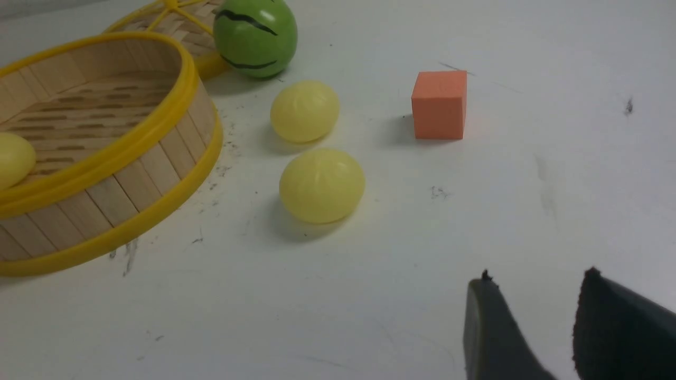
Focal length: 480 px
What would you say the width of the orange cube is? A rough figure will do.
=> Probably around 0.04 meters.
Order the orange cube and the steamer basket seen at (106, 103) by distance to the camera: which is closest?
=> the orange cube
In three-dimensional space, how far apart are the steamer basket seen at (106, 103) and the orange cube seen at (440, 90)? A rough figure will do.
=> Estimated: 0.29 meters.
